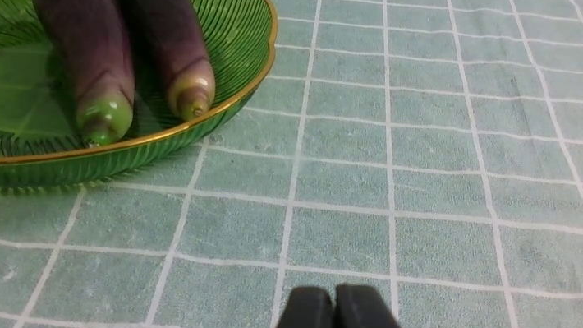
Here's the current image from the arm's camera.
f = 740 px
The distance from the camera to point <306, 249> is 333 millimetres.
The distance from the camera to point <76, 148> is 380 millimetres.
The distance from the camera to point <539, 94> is 453 millimetres.
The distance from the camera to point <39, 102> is 414 millimetres.
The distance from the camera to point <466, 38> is 512 millimetres.
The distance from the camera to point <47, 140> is 385 millimetres.
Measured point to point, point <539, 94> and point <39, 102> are 294 millimetres apart.
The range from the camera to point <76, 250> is 325 millimetres.
